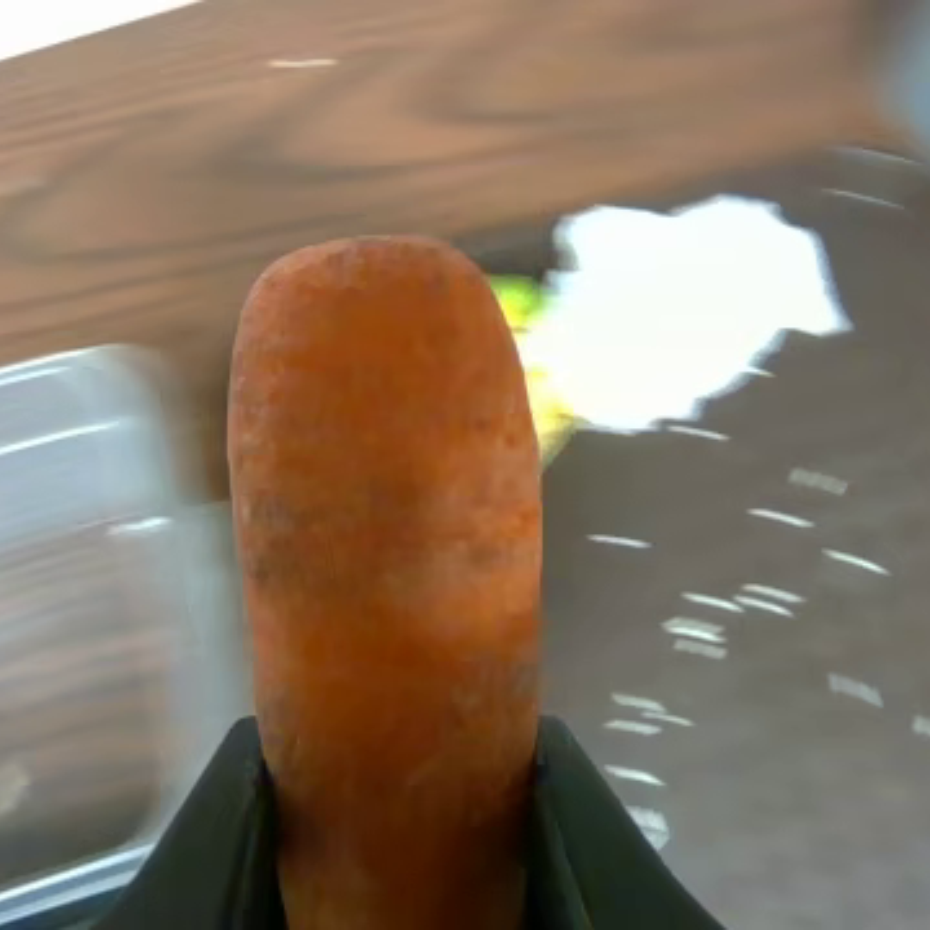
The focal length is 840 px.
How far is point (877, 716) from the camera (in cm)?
27.0
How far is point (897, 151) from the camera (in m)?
0.350
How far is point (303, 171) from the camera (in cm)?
36.1
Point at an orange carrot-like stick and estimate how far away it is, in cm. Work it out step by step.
Location: (383, 427)
Edges: (246, 583), (538, 583)
Size in pixels = 538 - 246 = 292 px
Actual size ≈ 2.6 cm
Distance from the camera = focal length * actual size / size in pixels = 840 * 2.6 / 292 = 7.5 cm
